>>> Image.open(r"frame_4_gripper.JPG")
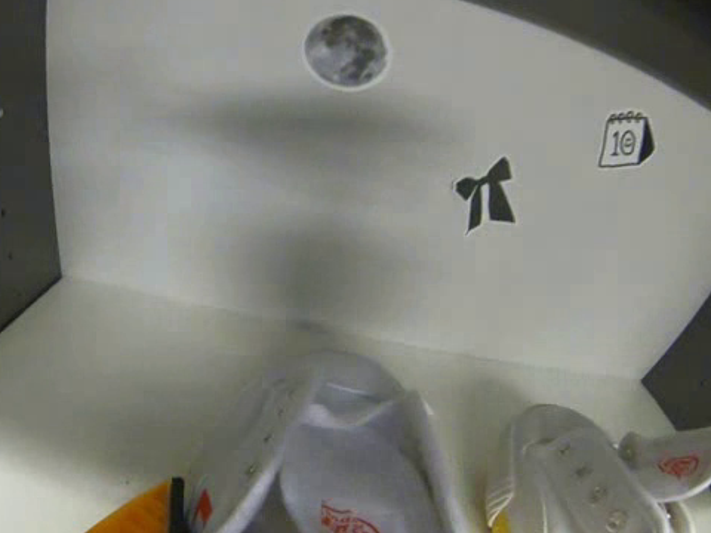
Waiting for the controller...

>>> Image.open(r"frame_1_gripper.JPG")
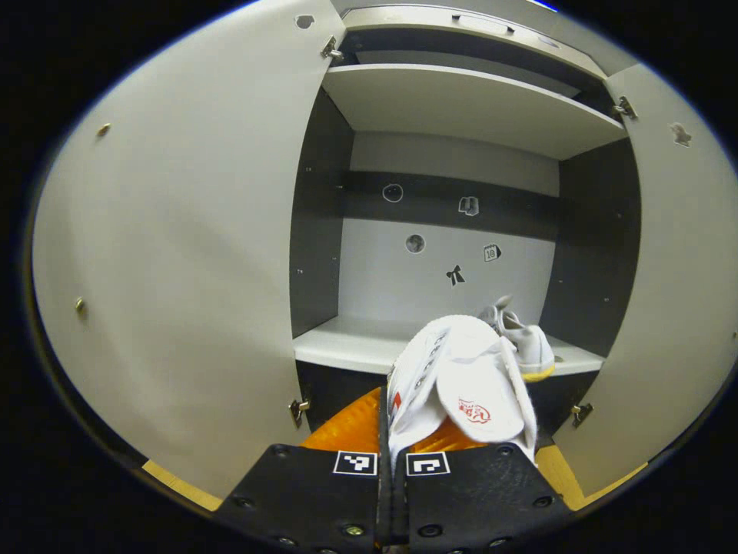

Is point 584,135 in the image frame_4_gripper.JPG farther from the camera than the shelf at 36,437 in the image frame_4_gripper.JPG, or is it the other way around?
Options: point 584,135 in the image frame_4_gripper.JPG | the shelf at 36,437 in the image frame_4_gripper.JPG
point 584,135 in the image frame_4_gripper.JPG
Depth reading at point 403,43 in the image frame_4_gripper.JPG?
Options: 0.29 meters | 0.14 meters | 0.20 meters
0.20 meters
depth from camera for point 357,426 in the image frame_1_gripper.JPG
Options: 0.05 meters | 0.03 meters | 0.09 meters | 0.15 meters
0.09 meters
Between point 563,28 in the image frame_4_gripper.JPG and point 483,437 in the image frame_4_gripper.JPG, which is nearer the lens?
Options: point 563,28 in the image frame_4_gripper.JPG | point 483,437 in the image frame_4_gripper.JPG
point 563,28 in the image frame_4_gripper.JPG
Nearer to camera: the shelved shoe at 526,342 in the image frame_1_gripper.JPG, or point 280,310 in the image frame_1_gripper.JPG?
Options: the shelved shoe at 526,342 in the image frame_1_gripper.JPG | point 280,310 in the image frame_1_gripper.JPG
the shelved shoe at 526,342 in the image frame_1_gripper.JPG
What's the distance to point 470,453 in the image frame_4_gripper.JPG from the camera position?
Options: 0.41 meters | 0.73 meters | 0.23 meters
0.23 meters
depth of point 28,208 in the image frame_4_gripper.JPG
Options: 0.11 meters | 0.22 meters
0.22 meters
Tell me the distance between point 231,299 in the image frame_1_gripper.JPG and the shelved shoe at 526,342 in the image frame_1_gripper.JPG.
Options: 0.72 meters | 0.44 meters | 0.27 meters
0.27 meters
